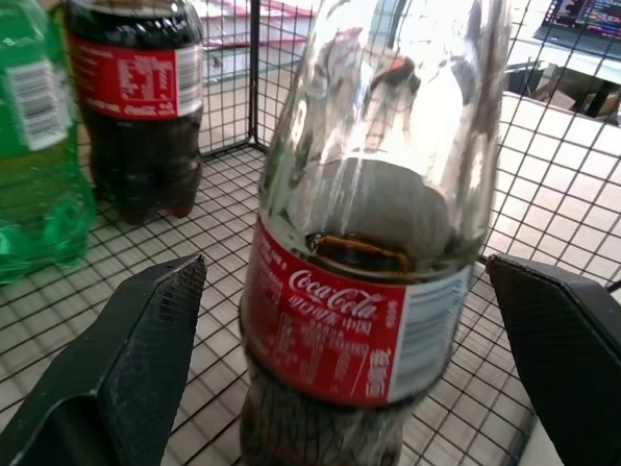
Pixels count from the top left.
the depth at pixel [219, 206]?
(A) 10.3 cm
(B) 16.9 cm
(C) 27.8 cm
C

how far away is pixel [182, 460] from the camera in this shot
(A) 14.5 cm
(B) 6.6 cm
A

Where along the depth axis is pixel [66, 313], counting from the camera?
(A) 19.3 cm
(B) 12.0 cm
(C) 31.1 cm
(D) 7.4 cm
A

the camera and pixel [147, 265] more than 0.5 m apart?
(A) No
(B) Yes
A

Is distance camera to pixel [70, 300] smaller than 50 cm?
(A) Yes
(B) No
A

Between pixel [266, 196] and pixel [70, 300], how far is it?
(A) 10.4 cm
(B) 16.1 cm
B

